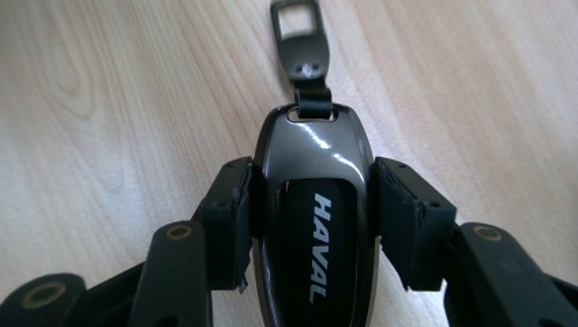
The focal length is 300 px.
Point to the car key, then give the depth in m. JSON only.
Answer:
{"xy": [314, 225], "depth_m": 0.080}

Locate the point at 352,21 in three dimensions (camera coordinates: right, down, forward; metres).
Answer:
(0.028, -0.063, 0.131)

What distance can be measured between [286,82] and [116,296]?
0.100m

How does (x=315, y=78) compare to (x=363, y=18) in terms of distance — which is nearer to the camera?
(x=315, y=78)

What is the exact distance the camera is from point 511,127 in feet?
0.411

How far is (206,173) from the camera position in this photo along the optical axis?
0.424 feet

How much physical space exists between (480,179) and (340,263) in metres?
0.083

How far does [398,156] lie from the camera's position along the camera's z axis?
0.415 ft

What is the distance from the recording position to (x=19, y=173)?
0.133 m

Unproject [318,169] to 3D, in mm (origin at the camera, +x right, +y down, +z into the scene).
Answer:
(8, 2, 78)

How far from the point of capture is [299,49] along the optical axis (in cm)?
11.3

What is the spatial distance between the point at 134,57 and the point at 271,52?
0.063 m

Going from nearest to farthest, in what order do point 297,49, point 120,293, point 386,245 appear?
point 120,293
point 386,245
point 297,49

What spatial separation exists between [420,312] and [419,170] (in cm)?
5.9

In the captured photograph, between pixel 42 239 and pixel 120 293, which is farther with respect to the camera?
pixel 42 239

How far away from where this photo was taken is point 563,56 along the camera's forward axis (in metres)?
0.126

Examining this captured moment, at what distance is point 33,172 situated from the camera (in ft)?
0.435

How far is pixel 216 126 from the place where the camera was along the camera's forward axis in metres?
0.130
